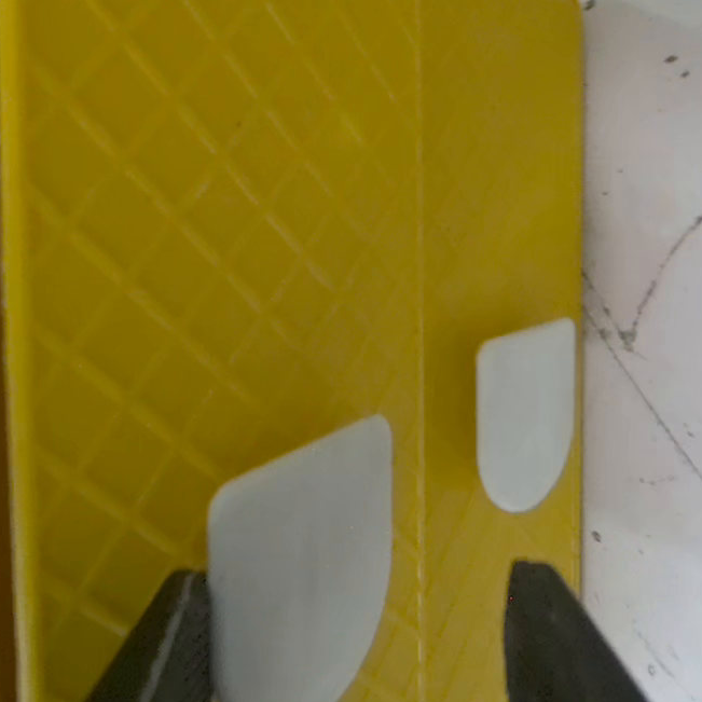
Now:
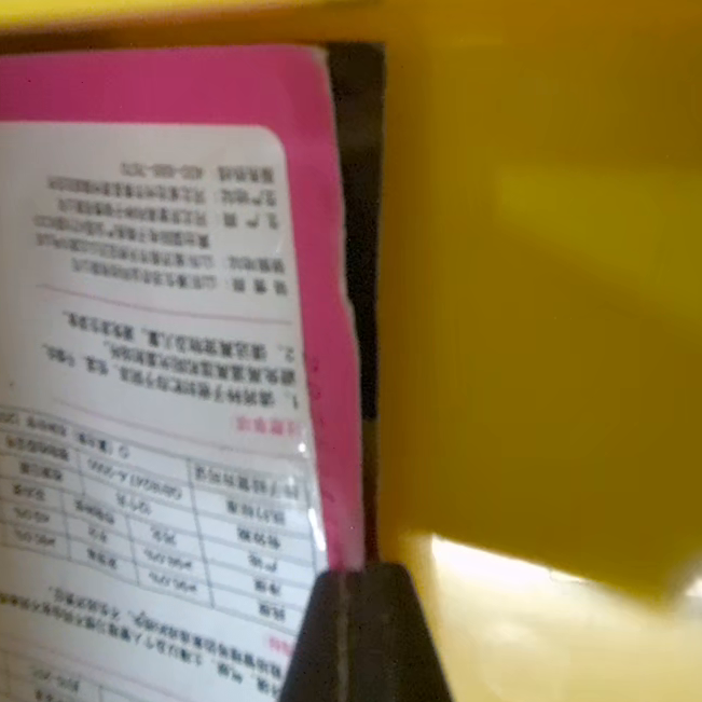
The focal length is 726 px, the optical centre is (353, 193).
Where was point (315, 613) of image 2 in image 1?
moved
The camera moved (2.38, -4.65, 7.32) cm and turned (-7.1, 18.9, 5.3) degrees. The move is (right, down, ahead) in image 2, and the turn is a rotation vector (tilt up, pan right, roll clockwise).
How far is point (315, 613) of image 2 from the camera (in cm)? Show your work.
Same point in image 1: it moved, so can't triangulate
Depth by eye ≈ 8.3 cm
